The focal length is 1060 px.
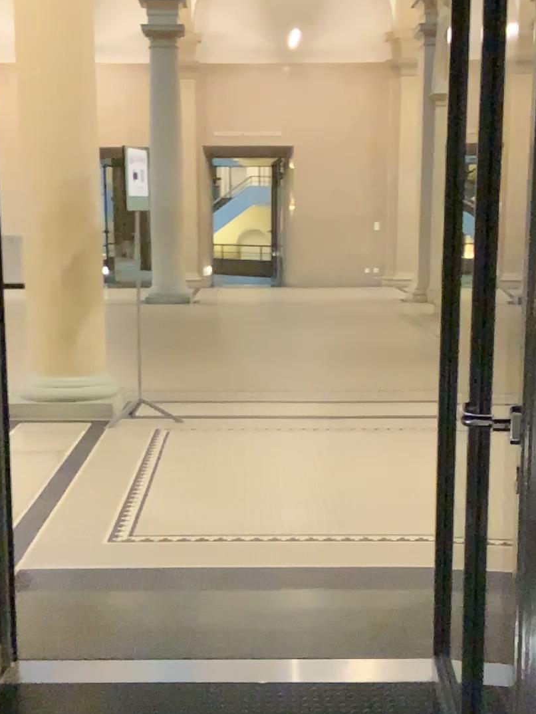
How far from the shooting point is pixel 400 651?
338cm

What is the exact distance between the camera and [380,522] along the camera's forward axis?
4.59m

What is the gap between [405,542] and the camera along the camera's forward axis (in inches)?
172

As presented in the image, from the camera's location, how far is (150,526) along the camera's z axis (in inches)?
181

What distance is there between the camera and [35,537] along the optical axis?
4446 mm

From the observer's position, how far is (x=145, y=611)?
3.72 meters

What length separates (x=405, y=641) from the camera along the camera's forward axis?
11.3 ft
